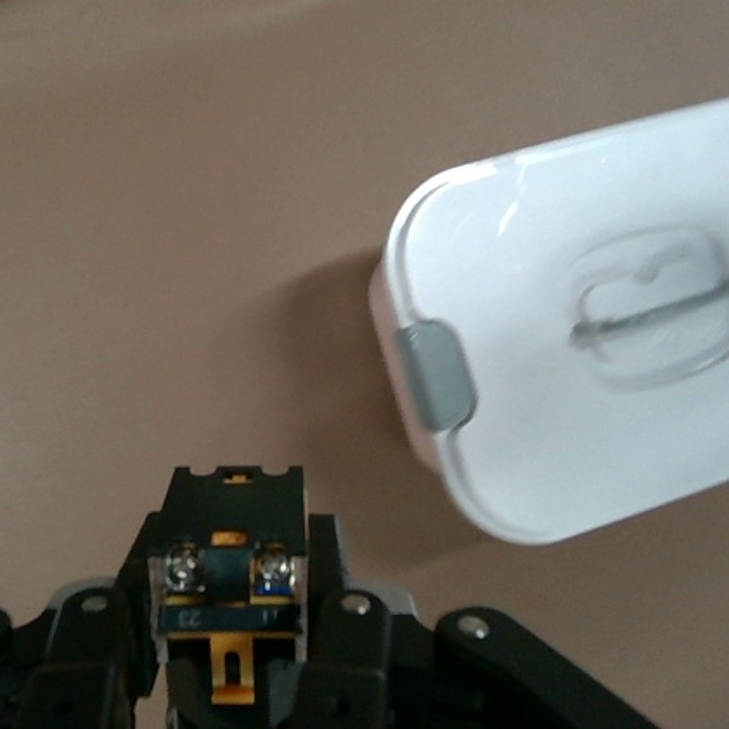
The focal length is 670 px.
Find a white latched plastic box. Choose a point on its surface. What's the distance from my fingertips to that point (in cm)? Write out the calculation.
Where the fingertips would meet: at (240, 574), depth ≈ 16.4 cm
White latched plastic box: at (601, 303), depth ≈ 42.0 cm
Ahead = object depth − fingertip depth = 42.0 − 16.4 = 25.6 cm
Right of the fingertips ≈ 21.1 cm
Down from the fingertips ≈ -7.3 cm
Total distance = √(ahead² + right² + down²) = √(25.6² + 21.1² + (-7.3)²) = 34.0 cm
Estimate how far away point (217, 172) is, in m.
0.549
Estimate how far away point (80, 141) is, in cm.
53.6
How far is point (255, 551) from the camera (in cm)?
12.2
